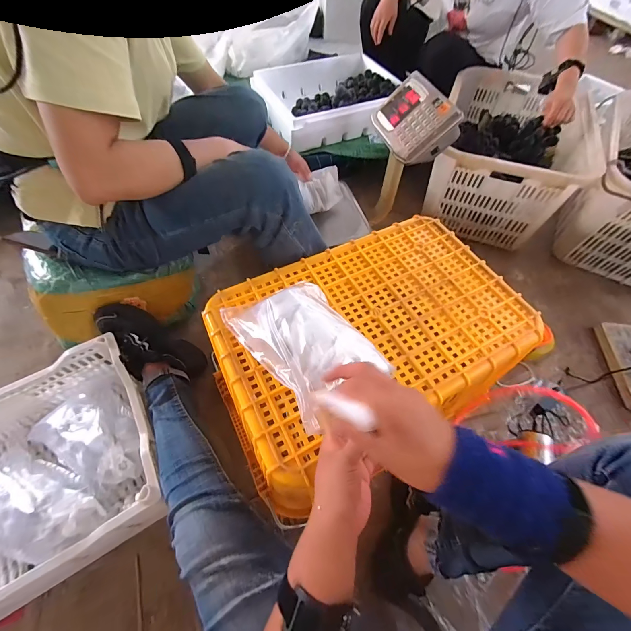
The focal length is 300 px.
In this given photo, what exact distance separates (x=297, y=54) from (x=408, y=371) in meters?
1.405

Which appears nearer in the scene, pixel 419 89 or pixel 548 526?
pixel 548 526

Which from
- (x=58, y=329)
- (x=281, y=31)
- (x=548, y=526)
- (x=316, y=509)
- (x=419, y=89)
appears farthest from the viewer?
(x=281, y=31)

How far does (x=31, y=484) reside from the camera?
19.78 inches

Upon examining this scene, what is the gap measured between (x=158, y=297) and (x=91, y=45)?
448 millimetres

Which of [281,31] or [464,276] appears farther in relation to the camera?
[281,31]

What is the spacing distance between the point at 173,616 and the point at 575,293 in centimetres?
120.5

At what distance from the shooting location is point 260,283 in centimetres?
52.6

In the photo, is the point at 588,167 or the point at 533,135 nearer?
the point at 588,167

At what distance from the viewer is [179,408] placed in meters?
0.576

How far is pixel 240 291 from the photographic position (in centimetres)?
51.3

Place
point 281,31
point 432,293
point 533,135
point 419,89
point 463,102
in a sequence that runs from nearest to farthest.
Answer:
point 432,293 < point 419,89 < point 533,135 < point 463,102 < point 281,31

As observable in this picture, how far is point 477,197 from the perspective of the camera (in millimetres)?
837

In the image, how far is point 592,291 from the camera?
34.12 inches

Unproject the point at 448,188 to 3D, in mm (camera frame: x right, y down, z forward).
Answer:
(379, -364, 851)

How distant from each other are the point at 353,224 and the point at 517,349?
1.844 feet

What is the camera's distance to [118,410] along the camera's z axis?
602 millimetres

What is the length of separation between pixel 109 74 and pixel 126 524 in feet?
2.342

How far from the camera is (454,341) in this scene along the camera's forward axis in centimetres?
48.2

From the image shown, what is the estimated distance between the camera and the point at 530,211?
2.650 feet

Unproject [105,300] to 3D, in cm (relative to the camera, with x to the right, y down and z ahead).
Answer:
(-44.4, -3.2, 63.0)

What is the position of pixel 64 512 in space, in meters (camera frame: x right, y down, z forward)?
(-0.391, 0.308, 0.466)

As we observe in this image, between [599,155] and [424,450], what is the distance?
3.011 ft
